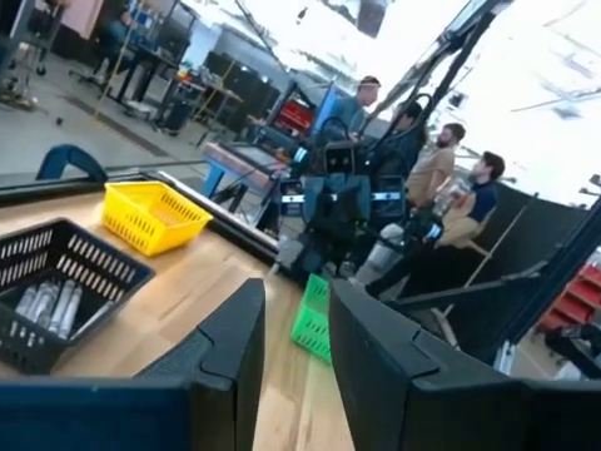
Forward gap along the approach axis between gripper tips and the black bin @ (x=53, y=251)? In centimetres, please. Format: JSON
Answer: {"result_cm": 27.2}
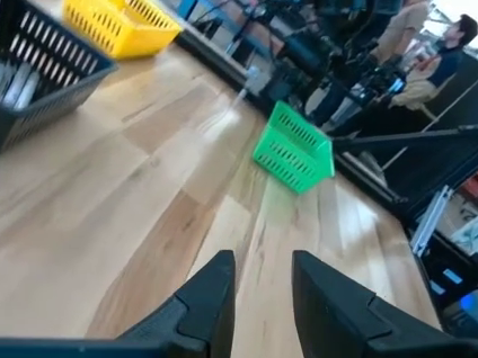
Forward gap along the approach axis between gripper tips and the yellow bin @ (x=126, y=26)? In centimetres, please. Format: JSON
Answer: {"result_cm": 38.2}
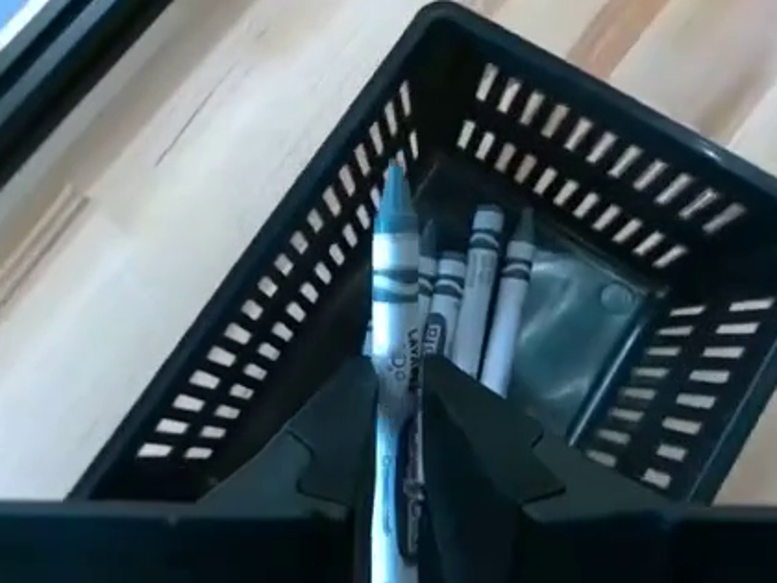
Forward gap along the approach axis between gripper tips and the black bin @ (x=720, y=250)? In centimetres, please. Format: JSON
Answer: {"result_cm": 5.3}
